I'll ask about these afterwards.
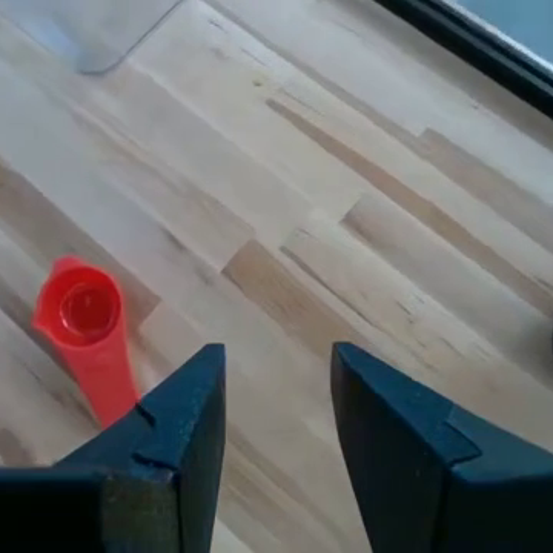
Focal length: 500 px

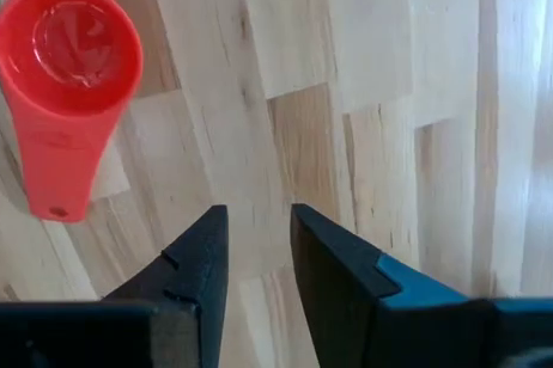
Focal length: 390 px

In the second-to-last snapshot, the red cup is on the left.
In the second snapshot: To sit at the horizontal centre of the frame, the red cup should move right.
